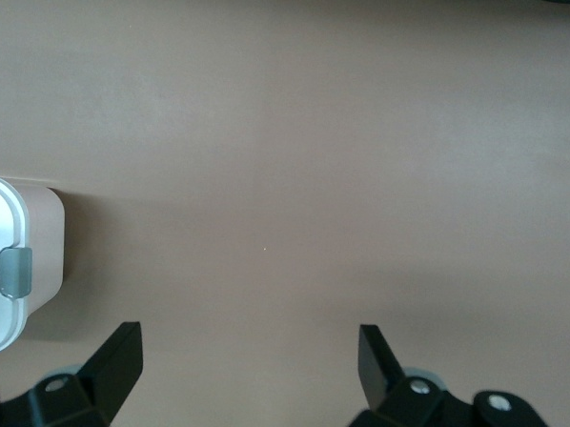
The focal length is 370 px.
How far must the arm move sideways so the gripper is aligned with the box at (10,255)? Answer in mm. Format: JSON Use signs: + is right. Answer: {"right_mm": -321}
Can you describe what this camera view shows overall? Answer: The view looks down on a plain, smooth, greyish-beige surface that is mostly empty. A white container with rounded corners and a grey clip is partly visible at the left edge. Two black pieces of a gripper with silver screws reach in from the bottom.
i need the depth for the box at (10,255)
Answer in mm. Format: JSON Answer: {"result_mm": 456}
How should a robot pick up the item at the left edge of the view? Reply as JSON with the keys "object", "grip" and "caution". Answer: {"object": "white container with a grey clip", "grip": "move over to bring it fully into view, then hold it gently by opposite sides", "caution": "avoid pulling on the clip, and keep it level in case there is something inside"}
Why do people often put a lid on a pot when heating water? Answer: A lid keeps the heat in, so the water boils sooner.
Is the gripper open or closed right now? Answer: The gripper is open, with a wide gap between its two fingers.
